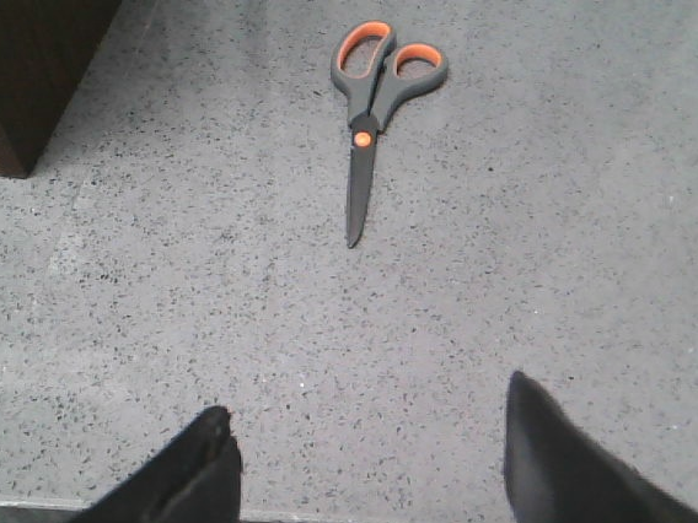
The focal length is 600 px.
Am I supposed to move up or down in my camera frame to point at the scissors?
A. up B. down
Answer: A. up
Forward gap along the gripper's pointing direction between gripper tips and the scissors?
A. 183 millimeters B. 320 millimeters C. 60 millimeters D. 104 millimeters
Answer: B. 320 millimeters
